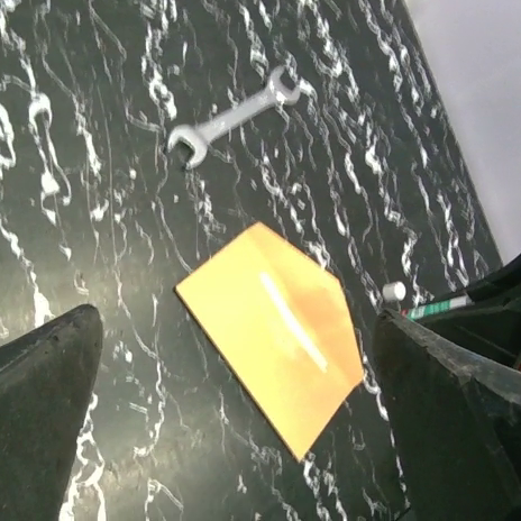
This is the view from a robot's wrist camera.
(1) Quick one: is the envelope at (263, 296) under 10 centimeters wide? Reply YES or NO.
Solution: NO
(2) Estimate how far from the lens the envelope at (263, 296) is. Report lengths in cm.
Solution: 51.6
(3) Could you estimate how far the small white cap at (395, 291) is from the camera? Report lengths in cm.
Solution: 61.6
